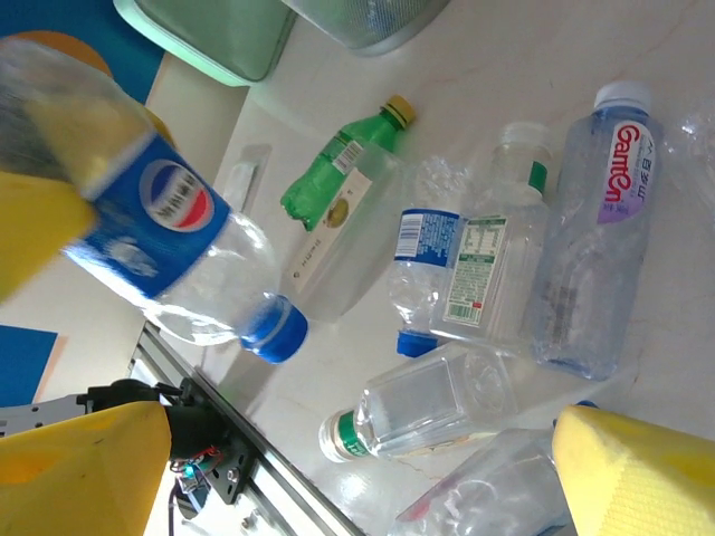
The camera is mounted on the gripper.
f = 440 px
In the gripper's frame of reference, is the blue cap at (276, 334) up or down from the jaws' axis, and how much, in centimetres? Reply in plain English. For the arm to point straight at the blue cap at (276, 334), its up/down shift in gripper coordinates is 4.9cm down.
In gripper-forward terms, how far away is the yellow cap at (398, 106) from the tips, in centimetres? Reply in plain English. The axial distance from the jaws to the yellow cap at (398, 106) is 38.9cm.
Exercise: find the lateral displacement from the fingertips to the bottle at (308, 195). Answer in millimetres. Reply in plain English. The off-center distance of the bottle at (308, 195) from the gripper centerline is 50mm left.
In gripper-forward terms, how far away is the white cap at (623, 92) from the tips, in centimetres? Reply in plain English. Projected onto the approach axis, the distance from the fingertips to the white cap at (623, 92) comes to 22.1cm.
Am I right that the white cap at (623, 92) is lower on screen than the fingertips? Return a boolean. False.
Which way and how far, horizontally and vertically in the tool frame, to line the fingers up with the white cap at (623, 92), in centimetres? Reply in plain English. To line the gripper up with the white cap at (623, 92) in its own frame, it should move 16.2cm right and 4.9cm up.
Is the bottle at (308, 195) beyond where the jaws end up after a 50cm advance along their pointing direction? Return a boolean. false
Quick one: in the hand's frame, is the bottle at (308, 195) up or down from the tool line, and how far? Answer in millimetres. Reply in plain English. The TCP, moving up or down in gripper coordinates to center on the bottle at (308, 195), needs to go 58mm down.
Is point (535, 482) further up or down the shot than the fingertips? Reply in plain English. In the shot, point (535, 482) appears further down.
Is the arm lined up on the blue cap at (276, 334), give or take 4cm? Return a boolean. false
